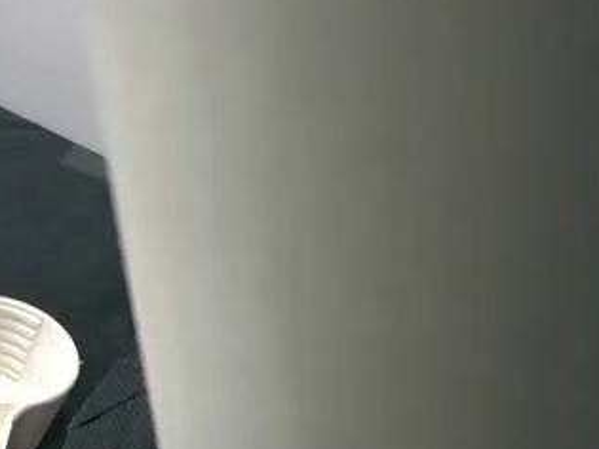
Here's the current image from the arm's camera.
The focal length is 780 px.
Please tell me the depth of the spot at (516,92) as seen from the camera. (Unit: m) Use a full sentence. The camera's distance to the spot at (516,92) comes out to 0.040 m.
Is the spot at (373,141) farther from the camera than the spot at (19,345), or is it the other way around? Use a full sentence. Comparing how far the spot at (373,141) and the spot at (19,345) are from the camera, the farther is the spot at (19,345).
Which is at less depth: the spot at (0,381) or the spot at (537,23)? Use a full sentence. Depth-wise, of the spot at (0,381) and the spot at (537,23), the nearer is the spot at (537,23).
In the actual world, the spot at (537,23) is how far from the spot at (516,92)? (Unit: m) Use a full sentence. The distance from the spot at (537,23) to the spot at (516,92) is 0.004 m.
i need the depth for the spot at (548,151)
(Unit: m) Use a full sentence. The z-distance from the camera to the spot at (548,151) is 0.041 m.
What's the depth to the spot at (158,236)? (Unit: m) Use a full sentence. From the viewpoint of this photo, the spot at (158,236) is 0.051 m away.
